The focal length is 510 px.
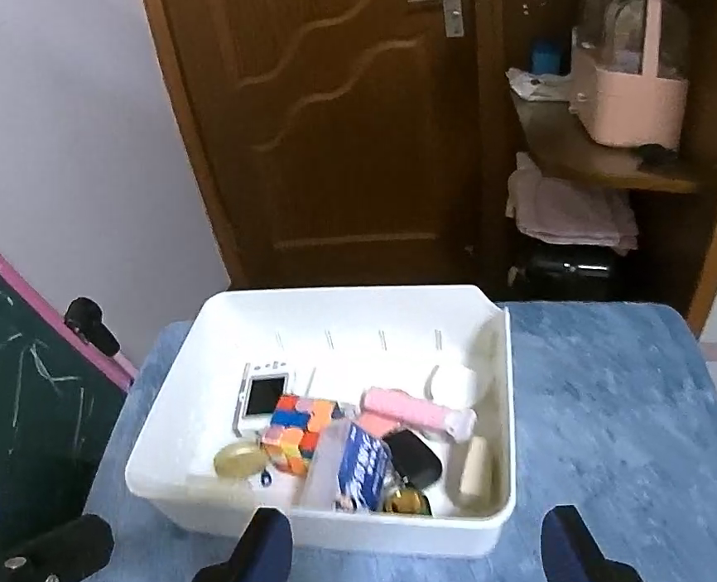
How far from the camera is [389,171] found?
1381mm

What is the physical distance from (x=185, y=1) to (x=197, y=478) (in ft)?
3.955

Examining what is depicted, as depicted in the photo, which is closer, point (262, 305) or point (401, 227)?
point (262, 305)

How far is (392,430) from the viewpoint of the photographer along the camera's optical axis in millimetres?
435

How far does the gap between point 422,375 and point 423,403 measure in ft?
0.240

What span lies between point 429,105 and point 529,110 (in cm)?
34.9

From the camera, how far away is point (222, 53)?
1.217 meters

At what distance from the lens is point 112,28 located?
1.004 m

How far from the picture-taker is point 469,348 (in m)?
0.501

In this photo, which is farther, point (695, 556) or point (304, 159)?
point (304, 159)

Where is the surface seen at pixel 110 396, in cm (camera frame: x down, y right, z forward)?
(13.7, -36.4, 67.0)

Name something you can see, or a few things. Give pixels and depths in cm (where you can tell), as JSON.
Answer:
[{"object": "dark screen", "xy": [264, 398]}, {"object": "colour cube", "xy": [300, 434], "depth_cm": 40.1}, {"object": "pink tube", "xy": [411, 413], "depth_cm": 42.4}, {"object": "cream bar", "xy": [475, 467], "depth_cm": 36.5}, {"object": "blue-and-white box", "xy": [358, 467], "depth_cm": 37.0}, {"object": "white bin", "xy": [213, 512], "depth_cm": 34.6}]

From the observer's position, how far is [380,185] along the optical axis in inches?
55.73

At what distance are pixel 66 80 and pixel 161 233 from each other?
1.660 ft

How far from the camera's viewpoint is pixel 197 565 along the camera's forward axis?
0.371 metres

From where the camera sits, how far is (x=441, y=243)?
1.503 meters

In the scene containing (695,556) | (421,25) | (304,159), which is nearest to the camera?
(695,556)

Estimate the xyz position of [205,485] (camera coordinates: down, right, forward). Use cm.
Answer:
(17.2, -14.5, 43.1)
